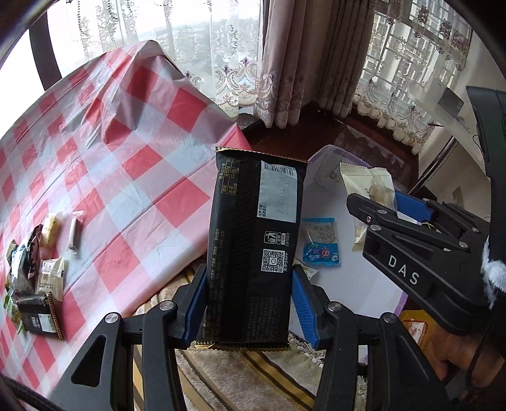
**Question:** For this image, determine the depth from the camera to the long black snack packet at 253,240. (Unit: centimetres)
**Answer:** 10.7 centimetres

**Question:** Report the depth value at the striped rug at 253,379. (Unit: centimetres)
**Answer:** 10.1 centimetres

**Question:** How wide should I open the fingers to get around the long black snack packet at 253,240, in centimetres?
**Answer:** 4.9 centimetres

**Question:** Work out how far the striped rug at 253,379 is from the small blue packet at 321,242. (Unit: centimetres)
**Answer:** 28.3 centimetres

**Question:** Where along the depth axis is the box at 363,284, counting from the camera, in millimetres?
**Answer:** 316 millimetres

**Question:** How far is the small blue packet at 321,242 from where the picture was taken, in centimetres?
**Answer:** 34.3 centimetres

